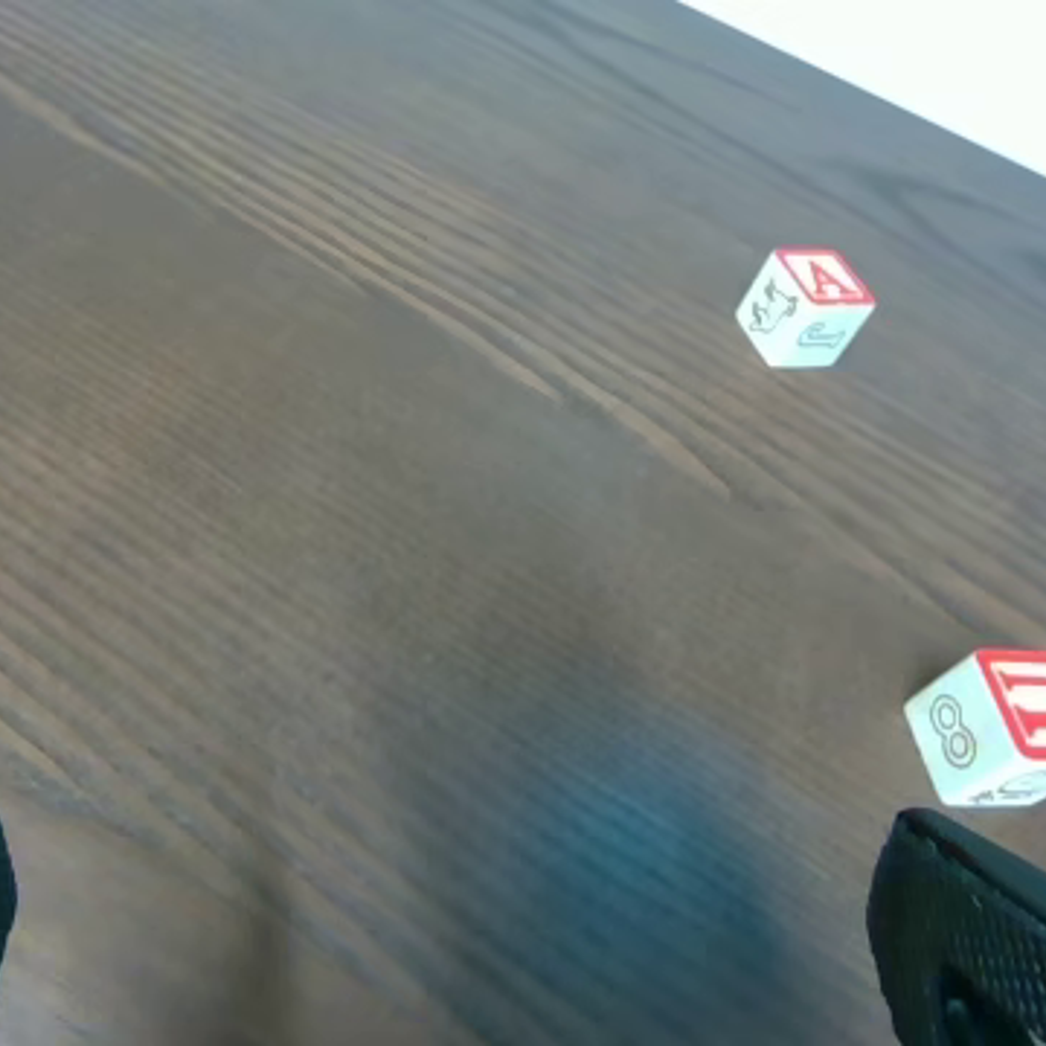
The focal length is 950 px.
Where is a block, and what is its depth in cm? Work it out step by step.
Position in the image: (1003, 722)
Edge pixels: (970, 657), (1040, 798)
Apparent size = sqrt((1040 - 970)**2 + (798 - 657)**2) = 157 px
Physical size ~ 4.0 cm
Depth = focal length * physical size / apparent size = 950 * 4.0 / 157 = 24.2 cm
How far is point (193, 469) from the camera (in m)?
0.26
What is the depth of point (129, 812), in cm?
19.7
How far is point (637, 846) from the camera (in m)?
0.22
